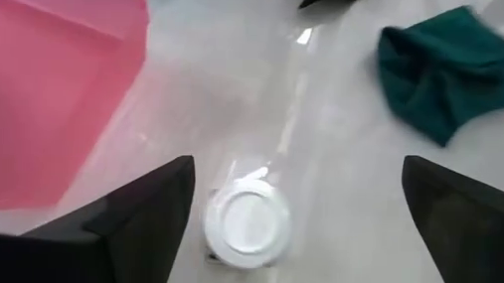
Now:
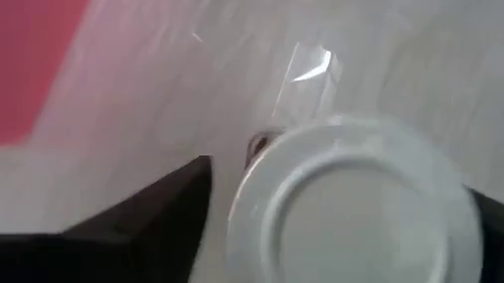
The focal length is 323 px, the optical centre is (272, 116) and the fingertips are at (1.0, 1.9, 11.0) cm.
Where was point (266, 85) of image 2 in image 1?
[215, 177]
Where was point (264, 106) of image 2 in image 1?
[215, 184]
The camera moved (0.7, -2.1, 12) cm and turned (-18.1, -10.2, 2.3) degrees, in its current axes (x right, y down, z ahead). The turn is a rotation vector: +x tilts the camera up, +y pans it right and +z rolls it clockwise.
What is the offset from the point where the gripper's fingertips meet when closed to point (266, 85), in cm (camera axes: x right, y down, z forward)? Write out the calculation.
Same point in image 1: (215, 177)
Lens distortion: small, but the shift is too small to rely on once the turn is undone
Depth ≈ 17.1 cm
Right of the camera = (x - centre x) × depth / focal length = (266 - 272) × 17.1 / 323 = -0.3 cm
Down from the camera = (y - centre y) × depth / focal length = (85 - 116) × 17.1 / 323 = -1.6 cm
From the fingertips = (right, down, depth) - fingertips = (-0.3, -1.6, 17.1) - (1.0, 1.9, 11.0) = (-1.3, -3.5, 6.1) cm
Between the fingers? no
